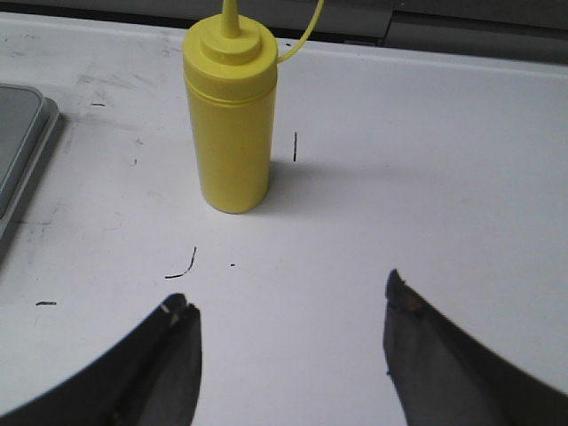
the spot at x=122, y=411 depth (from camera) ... 67 mm.
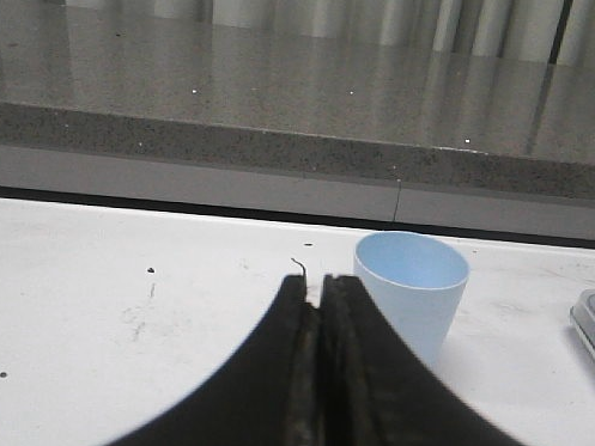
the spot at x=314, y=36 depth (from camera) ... 1117 mm.
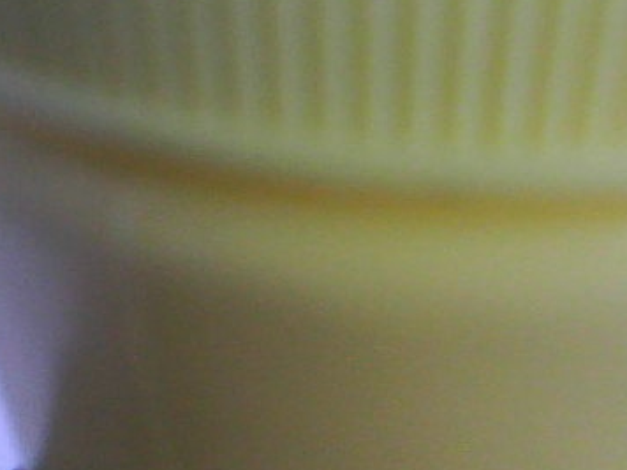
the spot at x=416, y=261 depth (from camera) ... 48 mm.
